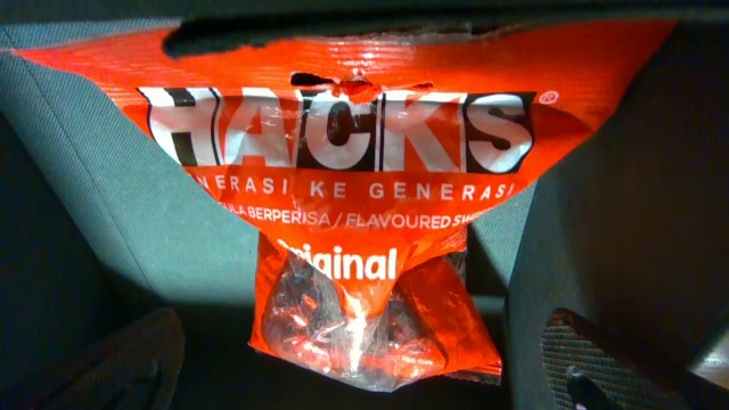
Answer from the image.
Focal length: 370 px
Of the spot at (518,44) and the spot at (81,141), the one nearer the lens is the spot at (518,44).
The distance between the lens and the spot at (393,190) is 8.5 cm.
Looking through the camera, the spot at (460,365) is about 13.9 cm away.
